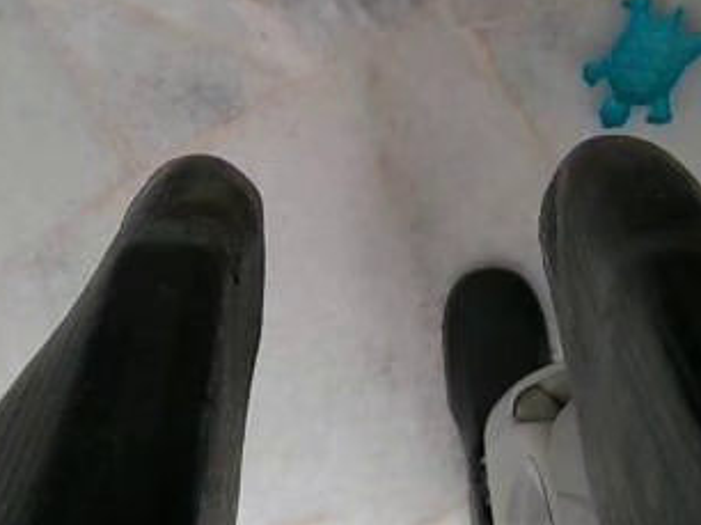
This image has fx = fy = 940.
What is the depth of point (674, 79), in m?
0.61
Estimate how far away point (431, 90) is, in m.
0.63
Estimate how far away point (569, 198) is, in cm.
9.8
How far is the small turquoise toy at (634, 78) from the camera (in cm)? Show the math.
Physical span ≈ 9.0 cm
Edge pixels: (602, 122), (684, 11)
Span in pixels = sqrt((684 - 602)^2 + (122 - 11)^2) = 138 px
Depth = focal length * physical span / span in pixels = 940 * 9.0 / 138 = 61.3 cm
